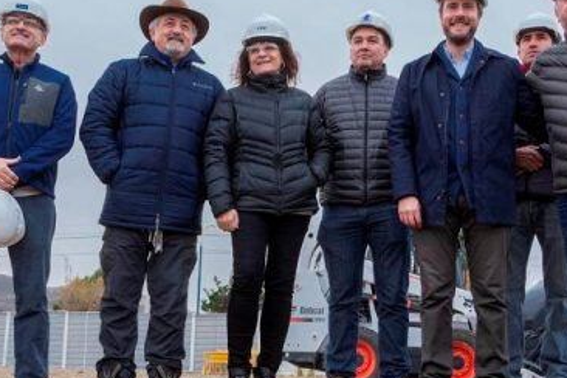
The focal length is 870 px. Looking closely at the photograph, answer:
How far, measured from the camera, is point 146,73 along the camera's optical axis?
15.8ft

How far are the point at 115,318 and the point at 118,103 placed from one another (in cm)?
116

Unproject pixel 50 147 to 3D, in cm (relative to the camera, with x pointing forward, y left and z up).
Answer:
(475, 126, 22)

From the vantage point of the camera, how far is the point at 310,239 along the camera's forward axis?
9645 mm

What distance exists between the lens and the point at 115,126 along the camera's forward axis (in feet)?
15.7

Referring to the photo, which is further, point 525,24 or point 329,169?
point 525,24

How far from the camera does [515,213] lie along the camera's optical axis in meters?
4.45

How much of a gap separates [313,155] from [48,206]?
1.48 metres

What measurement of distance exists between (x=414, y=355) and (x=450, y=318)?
5.09m

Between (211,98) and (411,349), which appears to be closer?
(211,98)

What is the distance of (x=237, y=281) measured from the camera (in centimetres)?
460

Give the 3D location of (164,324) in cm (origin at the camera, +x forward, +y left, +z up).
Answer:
(468, 63, -72)

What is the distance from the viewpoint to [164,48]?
16.0 ft

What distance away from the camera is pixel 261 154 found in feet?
15.3

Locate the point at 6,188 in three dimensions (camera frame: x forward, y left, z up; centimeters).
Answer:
(461, 145, 0)

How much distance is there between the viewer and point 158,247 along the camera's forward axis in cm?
461

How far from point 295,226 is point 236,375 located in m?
0.84

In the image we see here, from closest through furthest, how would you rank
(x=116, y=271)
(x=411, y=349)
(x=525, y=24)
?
1. (x=116, y=271)
2. (x=525, y=24)
3. (x=411, y=349)

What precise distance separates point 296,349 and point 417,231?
5.40m

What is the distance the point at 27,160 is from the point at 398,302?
2248 millimetres

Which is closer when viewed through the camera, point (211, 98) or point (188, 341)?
point (211, 98)

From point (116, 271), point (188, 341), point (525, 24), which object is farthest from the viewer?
point (188, 341)

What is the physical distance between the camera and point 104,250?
4659 mm
